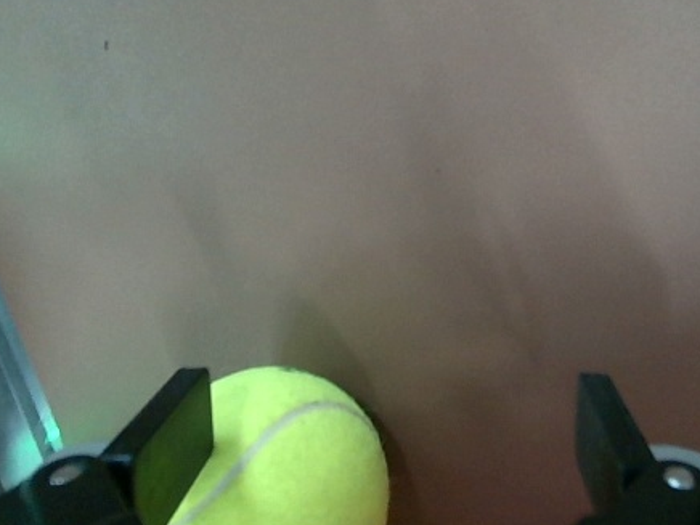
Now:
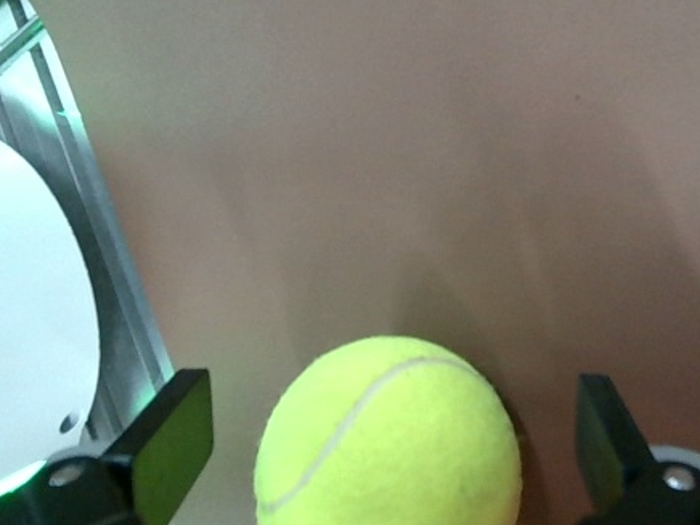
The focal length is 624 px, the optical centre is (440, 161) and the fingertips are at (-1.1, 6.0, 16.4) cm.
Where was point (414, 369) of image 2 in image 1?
[309, 416]
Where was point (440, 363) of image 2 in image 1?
[333, 408]
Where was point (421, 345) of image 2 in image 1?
[315, 386]
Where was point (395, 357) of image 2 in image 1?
[292, 400]
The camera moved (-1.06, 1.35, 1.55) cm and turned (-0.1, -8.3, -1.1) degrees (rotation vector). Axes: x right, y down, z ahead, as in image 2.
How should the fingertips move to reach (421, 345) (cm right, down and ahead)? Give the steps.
In image 1: (315, 386)
Lens distortion: small
Without the rotation = (315, 386) rotated by (0.1, 8.3, 1.1) degrees = (403, 379)
Shift in y = 379 - 345 = 34 px
Pixels from centre = 379 - 161 = 218 px
Depth = (focal length * move down - pixels from centre * move ahead) / shift = (624 * 1.35 - 218 * 1.55) / 34 = (842.4 - 337.9) / 34 = 504.5 / 34 = 14.8 cm
Right of the camera = (x - centre x) * depth / focal length = (421 - 440) * 14.8 / 624 = -0.5 cm
Down from the camera = (y - centre y) * depth / focal length = (345 - 161) * 14.8 / 624 = 4.4 cm
Offset = (right, down, depth) - fingertips = (-0.5, 4.4, 14.8) - (-1.1, 6.0, 16.4) = (0.6, -1.6, -1.6) cm
Is that point where the fingertips would close? maybe
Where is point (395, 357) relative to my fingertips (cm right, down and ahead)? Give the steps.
In image 1: (292, 400)
Lens distortion: small
Without the rotation = (292, 400) rotated by (0.1, 8.3, 1.1) degrees = (381, 391)
Shift in y = 391 - 357 = 34 px
Pixels from centre = 391 - 161 = 230 px
Depth = (focal length * move down - pixels from centre * move ahead) / shift = (624 * 1.35 - 230 * 1.55) / 34 = (842.4 - 356.5) / 34 = 485.9 / 34 = 14.3 cm
Right of the camera = (x - centre x) * depth / focal length = (395 - 440) * 14.3 / 624 = -1.0 cm
Down from the camera = (y - centre y) * depth / focal length = (357 - 161) * 14.3 / 624 = 4.5 cm
Offset = (right, down, depth) - fingertips = (-1.0, 4.5, 14.3) - (-1.1, 6.0, 16.4) = (0.1, -1.5, -2.1) cm
Is that point where the fingertips would close? maybe
